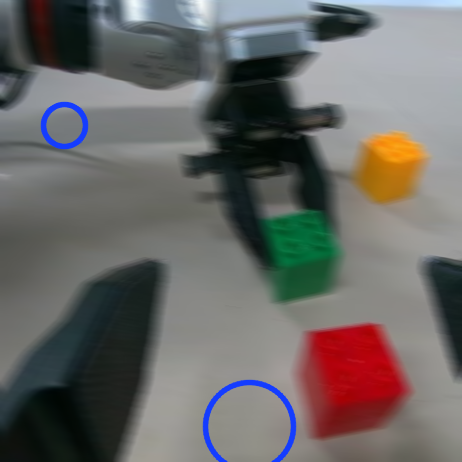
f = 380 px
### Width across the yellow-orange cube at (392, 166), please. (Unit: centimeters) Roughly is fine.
4 centimeters.

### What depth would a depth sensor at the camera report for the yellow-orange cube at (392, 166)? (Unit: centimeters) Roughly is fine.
25 centimeters.

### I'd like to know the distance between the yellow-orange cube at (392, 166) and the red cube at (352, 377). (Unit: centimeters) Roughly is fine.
16 centimeters.

